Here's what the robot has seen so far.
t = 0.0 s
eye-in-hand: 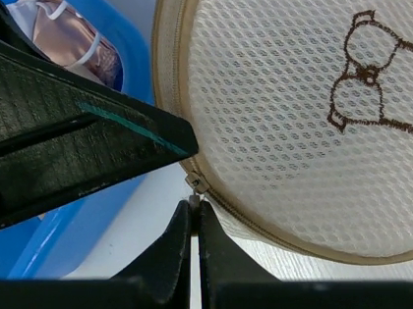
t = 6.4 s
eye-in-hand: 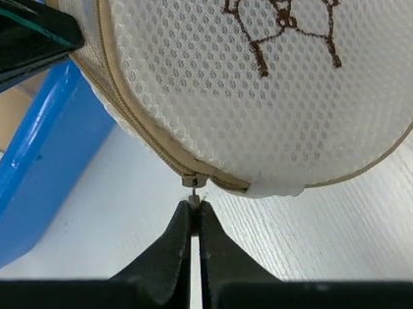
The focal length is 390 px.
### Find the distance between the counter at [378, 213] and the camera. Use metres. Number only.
0.263

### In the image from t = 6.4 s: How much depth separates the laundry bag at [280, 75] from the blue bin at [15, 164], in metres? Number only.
0.070

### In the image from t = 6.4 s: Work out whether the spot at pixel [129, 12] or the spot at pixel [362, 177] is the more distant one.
spot at pixel [362, 177]

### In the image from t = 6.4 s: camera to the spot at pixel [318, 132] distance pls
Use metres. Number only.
0.161

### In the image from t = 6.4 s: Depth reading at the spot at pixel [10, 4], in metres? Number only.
0.143

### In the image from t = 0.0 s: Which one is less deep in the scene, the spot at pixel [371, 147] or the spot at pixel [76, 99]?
spot at pixel [76, 99]

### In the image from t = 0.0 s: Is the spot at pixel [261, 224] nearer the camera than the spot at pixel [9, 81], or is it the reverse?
spot at pixel [9, 81]

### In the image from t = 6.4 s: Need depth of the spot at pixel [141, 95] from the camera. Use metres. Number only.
0.135

